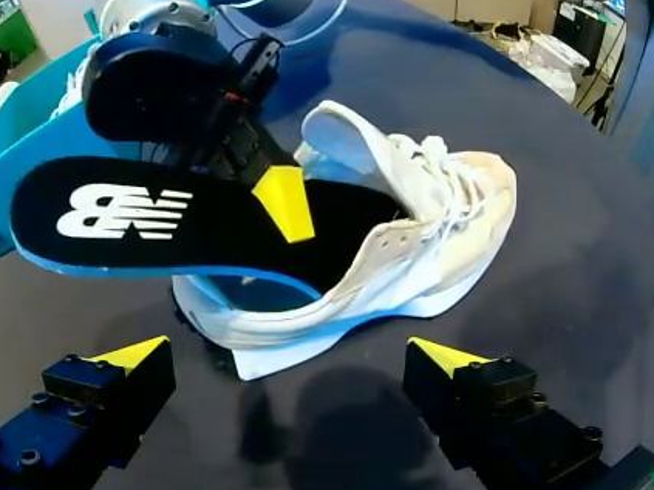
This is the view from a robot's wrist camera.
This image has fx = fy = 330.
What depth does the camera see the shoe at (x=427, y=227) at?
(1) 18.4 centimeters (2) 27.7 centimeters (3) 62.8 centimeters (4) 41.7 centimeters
1
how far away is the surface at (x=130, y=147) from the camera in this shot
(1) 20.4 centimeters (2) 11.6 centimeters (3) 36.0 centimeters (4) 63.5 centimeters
3
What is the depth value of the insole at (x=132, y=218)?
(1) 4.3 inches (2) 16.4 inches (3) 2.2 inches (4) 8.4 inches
1
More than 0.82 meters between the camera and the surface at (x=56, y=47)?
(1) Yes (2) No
1
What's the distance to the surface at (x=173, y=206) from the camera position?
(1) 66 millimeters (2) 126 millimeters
2
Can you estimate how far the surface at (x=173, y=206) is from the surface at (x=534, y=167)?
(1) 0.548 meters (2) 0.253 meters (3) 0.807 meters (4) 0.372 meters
4
